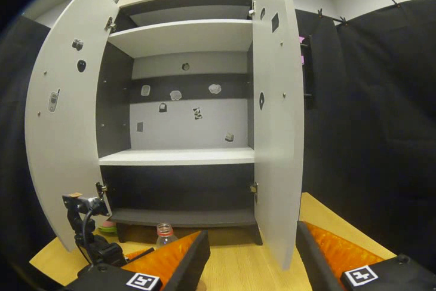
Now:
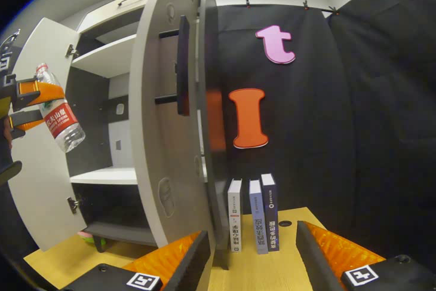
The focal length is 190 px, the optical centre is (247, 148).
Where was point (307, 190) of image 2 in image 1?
[307, 177]
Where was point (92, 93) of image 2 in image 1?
[121, 71]
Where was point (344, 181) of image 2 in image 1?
[338, 171]
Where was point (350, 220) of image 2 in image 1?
[340, 205]
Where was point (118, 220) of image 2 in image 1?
[142, 204]
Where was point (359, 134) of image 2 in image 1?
[353, 132]
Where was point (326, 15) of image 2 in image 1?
[336, 24]
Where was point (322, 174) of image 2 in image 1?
[321, 163]
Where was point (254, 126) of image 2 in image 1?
hidden
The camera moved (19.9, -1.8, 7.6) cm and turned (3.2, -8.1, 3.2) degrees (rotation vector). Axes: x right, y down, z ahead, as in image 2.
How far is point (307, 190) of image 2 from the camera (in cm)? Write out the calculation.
Same point in image 1: (307, 177)
Lens distortion: too large to triangulate
Depth ≈ 87.1 cm
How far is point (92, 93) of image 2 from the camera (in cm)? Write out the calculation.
Same point in image 1: (121, 71)
Lens distortion: too large to triangulate
Depth ≈ 53.5 cm
